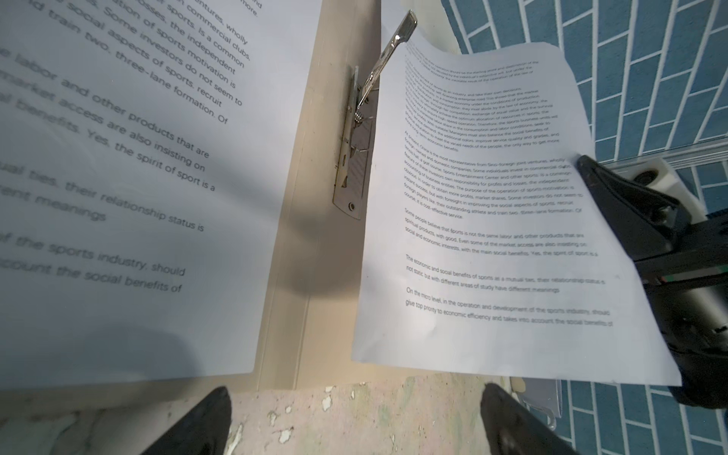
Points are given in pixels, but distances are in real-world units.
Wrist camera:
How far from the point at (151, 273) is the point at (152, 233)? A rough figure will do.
approximately 15 mm
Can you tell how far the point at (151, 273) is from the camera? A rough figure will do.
approximately 98 mm
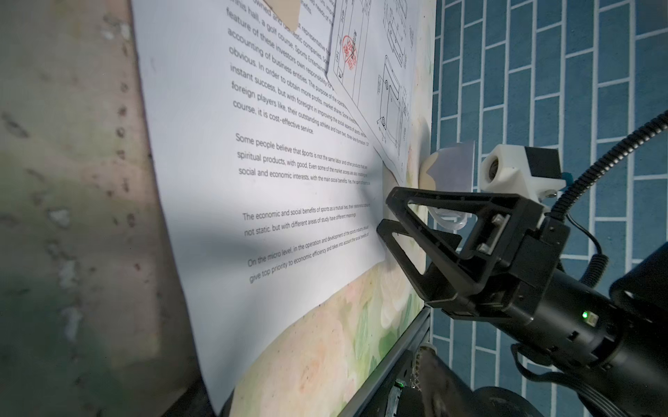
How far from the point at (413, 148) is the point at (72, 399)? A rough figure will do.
approximately 387 mm
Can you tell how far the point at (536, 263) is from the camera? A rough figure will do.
approximately 134 mm
